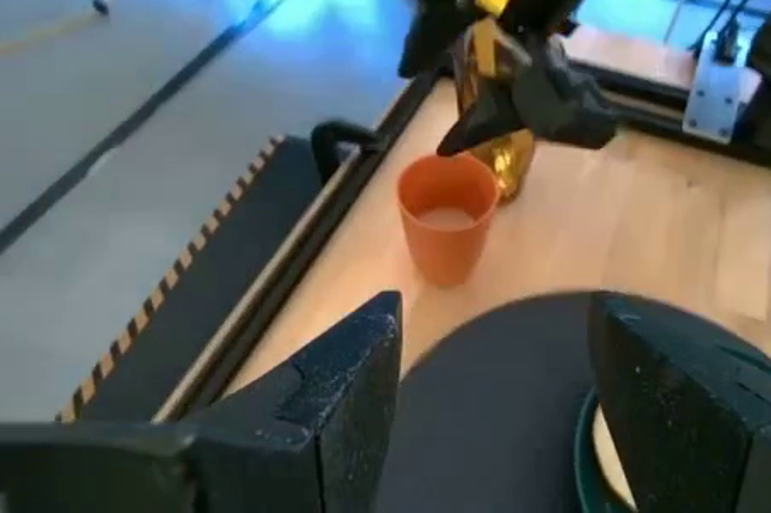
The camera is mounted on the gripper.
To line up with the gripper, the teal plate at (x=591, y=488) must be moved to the left in this image.
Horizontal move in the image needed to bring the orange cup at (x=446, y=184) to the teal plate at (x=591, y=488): right.
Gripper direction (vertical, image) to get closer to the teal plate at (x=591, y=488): down.
